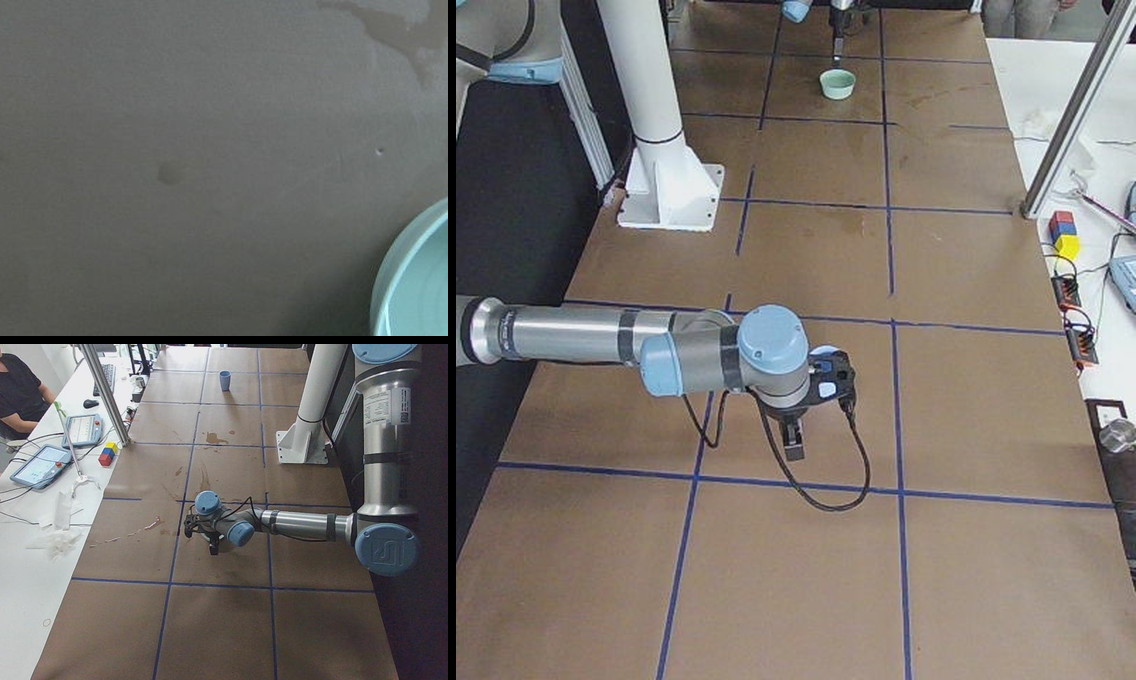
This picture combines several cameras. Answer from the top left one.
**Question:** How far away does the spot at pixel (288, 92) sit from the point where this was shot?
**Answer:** 8.0 in

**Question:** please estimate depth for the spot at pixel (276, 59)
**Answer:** 7.9 in

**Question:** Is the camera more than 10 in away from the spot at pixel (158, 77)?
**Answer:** no

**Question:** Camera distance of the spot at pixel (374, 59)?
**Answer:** 7.9 in

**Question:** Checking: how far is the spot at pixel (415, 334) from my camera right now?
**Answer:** 8.0 in

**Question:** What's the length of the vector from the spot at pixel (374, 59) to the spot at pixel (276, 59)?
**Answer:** 1.5 in

